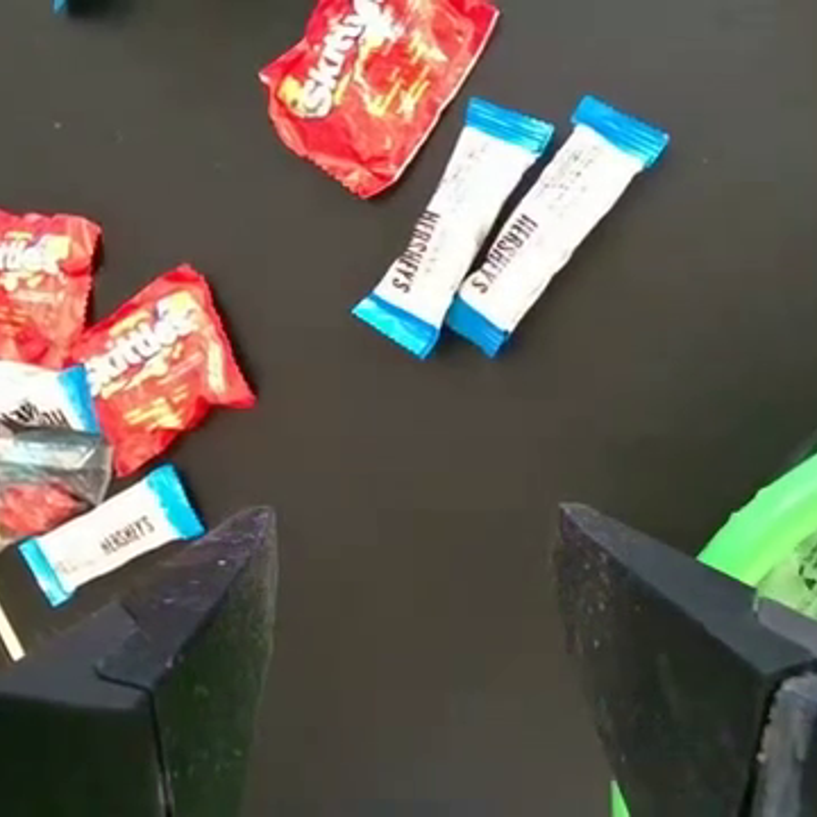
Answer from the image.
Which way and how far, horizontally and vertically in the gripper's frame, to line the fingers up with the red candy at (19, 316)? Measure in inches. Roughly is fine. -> Move 7 inches left and 1 inch down.
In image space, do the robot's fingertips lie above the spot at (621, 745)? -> Yes.
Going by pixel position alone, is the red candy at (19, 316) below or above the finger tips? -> The red candy at (19, 316) appears above the finger tips in the image.
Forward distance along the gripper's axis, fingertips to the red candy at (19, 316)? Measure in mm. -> Approx. 249 millimeters.
